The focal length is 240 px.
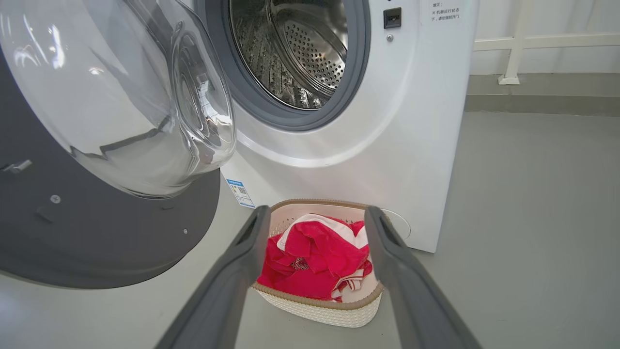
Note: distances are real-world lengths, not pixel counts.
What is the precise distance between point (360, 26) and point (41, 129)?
365mm

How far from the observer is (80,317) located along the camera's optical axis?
0.608 meters

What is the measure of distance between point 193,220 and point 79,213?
0.503ft

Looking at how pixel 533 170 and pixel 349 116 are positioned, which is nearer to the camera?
pixel 349 116

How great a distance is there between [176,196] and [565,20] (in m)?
1.371

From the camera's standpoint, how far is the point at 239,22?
1.553 feet

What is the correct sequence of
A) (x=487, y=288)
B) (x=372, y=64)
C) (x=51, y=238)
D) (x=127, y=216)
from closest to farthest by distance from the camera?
1. (x=51, y=238)
2. (x=127, y=216)
3. (x=372, y=64)
4. (x=487, y=288)

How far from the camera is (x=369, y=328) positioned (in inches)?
17.63

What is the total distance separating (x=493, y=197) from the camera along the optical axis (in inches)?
24.64

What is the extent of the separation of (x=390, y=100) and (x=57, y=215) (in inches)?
16.01

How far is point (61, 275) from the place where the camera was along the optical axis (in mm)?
186

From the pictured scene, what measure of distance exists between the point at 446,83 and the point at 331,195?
1.036 feet

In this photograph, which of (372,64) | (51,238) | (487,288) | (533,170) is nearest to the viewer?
(51,238)

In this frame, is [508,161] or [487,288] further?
[508,161]

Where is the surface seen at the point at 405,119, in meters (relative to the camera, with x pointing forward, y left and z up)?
(0.362, -0.142, 0.107)

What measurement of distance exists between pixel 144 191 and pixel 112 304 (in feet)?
1.892

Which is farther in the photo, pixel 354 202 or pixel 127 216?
pixel 354 202

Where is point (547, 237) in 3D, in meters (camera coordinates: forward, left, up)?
(0.503, -0.516, -0.105)

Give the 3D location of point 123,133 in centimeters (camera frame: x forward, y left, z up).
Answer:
(23.9, 19.0, 5.8)

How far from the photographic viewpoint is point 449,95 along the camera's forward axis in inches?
12.41

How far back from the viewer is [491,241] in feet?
1.735

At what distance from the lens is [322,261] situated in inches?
18.21

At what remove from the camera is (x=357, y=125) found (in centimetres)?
42.4
